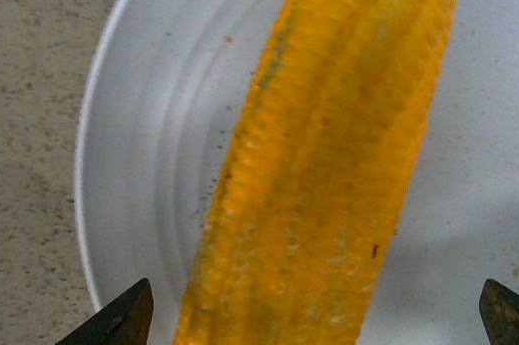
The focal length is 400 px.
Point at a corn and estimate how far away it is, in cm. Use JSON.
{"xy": [317, 168], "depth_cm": 8.7}
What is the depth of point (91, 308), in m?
0.170
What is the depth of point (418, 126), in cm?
9.2
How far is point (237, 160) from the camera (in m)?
0.093
